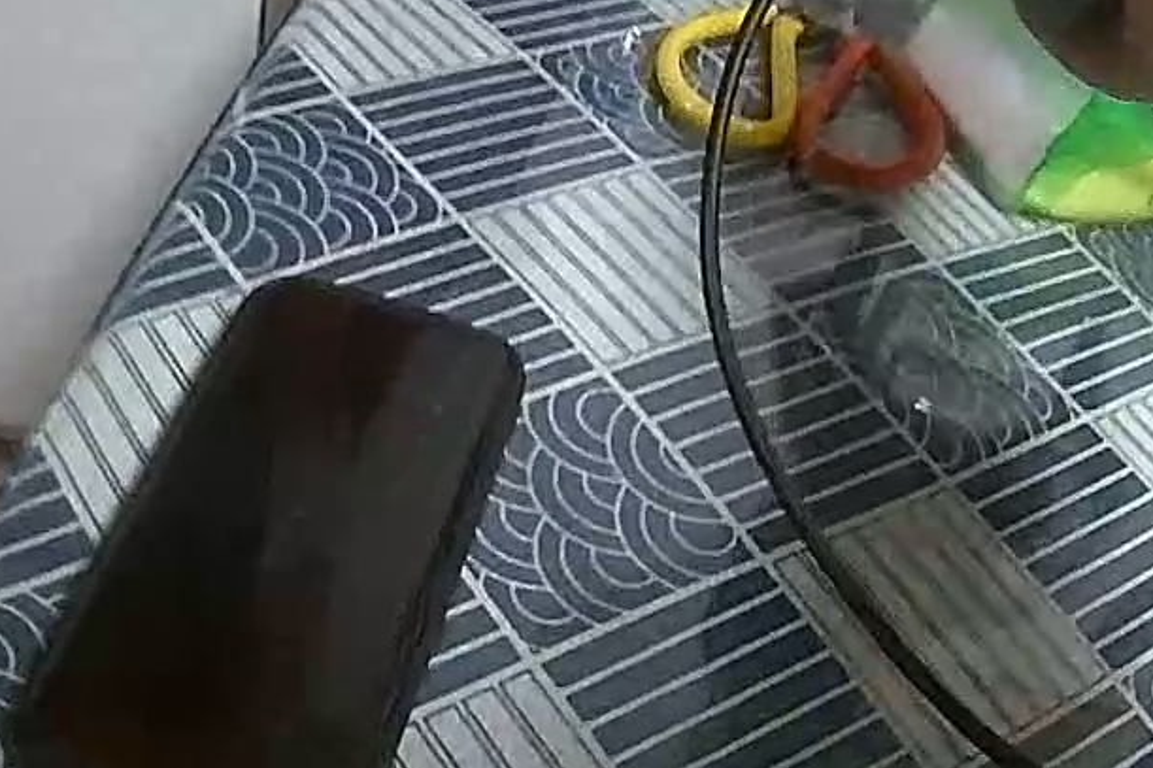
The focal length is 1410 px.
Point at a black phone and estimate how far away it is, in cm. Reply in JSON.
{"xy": [229, 676], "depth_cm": 30.6}
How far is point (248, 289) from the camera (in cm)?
39.2
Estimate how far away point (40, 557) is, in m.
0.331
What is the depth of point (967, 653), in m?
0.346
